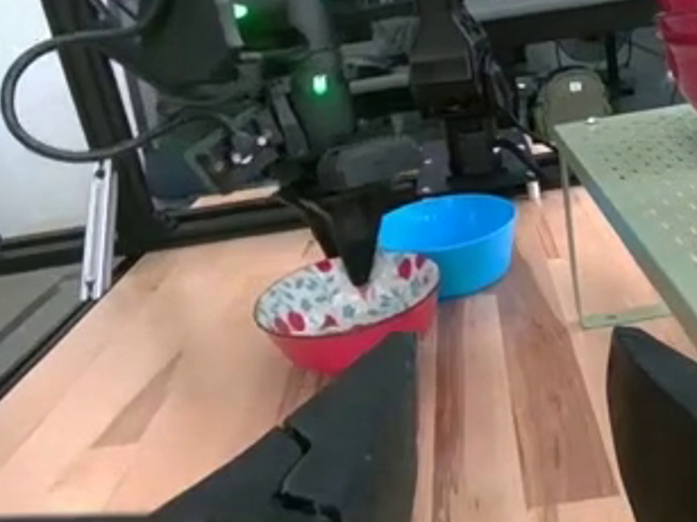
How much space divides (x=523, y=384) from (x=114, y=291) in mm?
451

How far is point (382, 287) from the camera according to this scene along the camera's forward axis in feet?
1.732

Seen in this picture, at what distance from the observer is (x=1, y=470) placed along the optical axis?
48.4 centimetres

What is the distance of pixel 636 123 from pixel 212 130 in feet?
0.798

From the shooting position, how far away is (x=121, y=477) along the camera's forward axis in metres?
0.443

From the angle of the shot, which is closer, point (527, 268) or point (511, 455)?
point (511, 455)

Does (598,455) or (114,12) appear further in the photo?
(114,12)

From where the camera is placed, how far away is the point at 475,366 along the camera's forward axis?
1.516 ft

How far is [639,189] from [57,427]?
16.00 inches

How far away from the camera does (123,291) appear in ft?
2.407

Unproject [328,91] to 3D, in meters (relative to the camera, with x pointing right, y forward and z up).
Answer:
(-0.010, 0.419, 0.096)

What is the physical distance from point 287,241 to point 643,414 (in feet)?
2.272

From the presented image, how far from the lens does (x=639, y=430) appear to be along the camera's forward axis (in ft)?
0.283

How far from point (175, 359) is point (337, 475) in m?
0.524

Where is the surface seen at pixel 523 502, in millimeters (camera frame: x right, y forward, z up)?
(83, 341, -114)

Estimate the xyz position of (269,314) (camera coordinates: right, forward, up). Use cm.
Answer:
(-5.2, 51.1, -3.6)

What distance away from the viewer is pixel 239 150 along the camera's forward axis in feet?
1.422

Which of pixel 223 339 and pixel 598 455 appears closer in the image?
pixel 598 455

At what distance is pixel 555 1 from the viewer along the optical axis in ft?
4.053

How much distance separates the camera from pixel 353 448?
0.069m

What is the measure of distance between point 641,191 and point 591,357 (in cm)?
16.6

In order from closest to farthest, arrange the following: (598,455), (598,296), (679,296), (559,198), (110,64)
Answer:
(679,296), (598,455), (598,296), (559,198), (110,64)

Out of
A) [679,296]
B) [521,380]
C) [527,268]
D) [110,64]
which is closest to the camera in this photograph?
[679,296]
